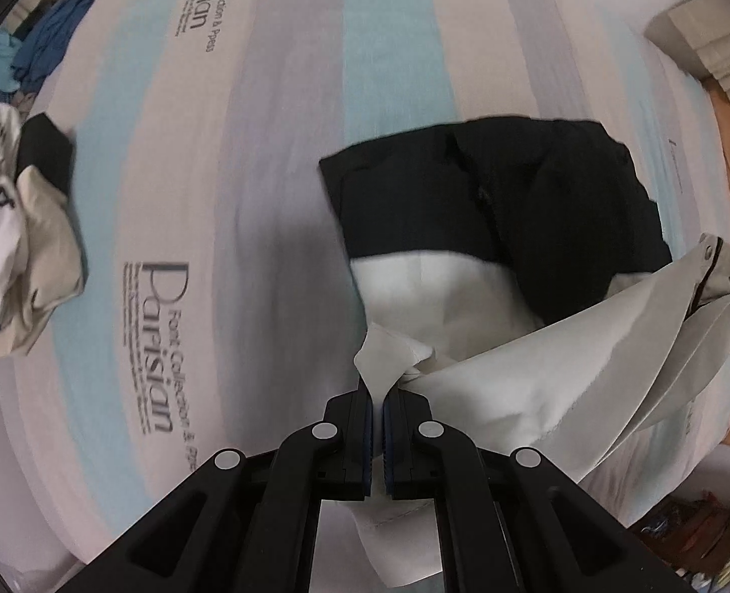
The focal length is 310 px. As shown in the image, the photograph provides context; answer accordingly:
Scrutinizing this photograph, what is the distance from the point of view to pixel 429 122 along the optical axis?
1.019 feet

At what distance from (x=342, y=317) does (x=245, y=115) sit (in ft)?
0.85

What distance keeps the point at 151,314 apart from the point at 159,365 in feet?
0.18

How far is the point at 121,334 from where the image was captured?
0.27 metres

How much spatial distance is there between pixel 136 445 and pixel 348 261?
13.06 inches

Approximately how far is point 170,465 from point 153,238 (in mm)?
257

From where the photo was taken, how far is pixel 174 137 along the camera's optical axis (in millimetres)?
285

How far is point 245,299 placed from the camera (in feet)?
0.94

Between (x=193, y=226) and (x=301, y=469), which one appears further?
(x=193, y=226)

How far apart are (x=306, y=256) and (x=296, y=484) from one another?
25.6cm

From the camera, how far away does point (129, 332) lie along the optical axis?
270 millimetres

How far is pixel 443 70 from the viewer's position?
31.6 centimetres

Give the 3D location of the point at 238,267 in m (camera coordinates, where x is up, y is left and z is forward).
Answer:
(0.029, 0.124, 0.288)

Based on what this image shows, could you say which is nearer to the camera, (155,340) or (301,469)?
(301,469)

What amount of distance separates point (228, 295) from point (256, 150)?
0.519 feet

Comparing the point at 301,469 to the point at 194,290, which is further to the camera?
the point at 194,290

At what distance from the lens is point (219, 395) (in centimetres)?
27.6

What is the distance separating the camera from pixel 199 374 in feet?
0.90

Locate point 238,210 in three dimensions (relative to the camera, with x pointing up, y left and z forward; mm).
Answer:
(88, 130, 292)

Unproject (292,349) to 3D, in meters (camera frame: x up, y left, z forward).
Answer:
(-0.051, 0.069, 0.289)

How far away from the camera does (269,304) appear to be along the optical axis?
0.29 m
